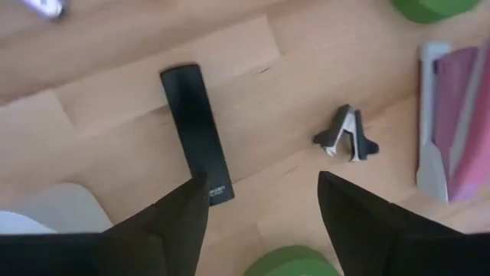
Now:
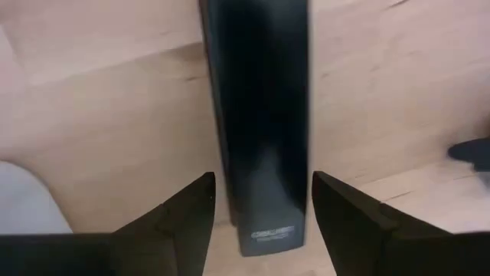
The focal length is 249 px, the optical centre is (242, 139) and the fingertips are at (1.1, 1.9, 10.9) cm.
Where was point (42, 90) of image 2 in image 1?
[88, 139]
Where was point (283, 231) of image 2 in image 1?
[220, 189]
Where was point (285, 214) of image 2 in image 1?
[219, 180]
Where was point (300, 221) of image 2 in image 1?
[228, 183]
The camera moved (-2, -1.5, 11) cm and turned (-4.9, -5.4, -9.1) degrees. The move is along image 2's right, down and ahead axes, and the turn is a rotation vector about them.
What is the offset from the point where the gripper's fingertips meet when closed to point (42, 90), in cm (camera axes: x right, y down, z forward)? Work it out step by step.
In image 1: (88, 139)
Lens distortion: small
With the camera's turn undone = (88, 139) rotated by (4.9, 5.4, 9.1) degrees = (121, 97)
Disparity in x = 121 - 42 = 79 px
Pixels from centre = 121 - 242 = -121 px
Depth = (focal length * move right - pixels from centre * move ahead) / disparity = (249 * (-2) - (-121) * 11) / 79 = (-498 - (-1331)) / 79 = 833 / 79 = 10.5 cm
Right of the camera ~ -8.6 cm
Down from the camera ~ -2.1 cm
Offset = (right, down, depth) - fingertips = (-8.6, -2.1, 10.5) - (1.1, 1.9, 10.9) = (-9.7, -4.0, -0.4) cm
Would the fingertips close on that exact spot? no
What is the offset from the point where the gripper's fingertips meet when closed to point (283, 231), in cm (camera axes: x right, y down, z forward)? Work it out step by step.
In image 1: (220, 189)
Lens distortion: small
With the camera's turn undone = (220, 189) rotated by (4.9, 5.4, 9.1) degrees = (238, 165)
Disparity in y = 165 - 231 = -66 px
Pixels from centre = 165 - 139 = 26 px
Depth = (focal length * move down - pixels from centre * move ahead) / disparity = (249 * (-1.5) - 26 * 11) / (-66) = (-373.5 - 286) / (-66) = -659.5 / (-66) = 10.0 cm
Right of the camera = (x - centre x) * depth / focal length = (283 - 242) * 10.0 / 249 = 1.6 cm
Down from the camera = (y - centre y) * depth / focal length = (231 - 139) * 10.0 / 249 = 3.7 cm
Offset = (right, down, depth) - fingertips = (1.6, 3.7, 10.0) - (1.1, 1.9, 10.9) = (0.5, 1.8, -0.9) cm
Would the fingertips close on that exact spot? maybe
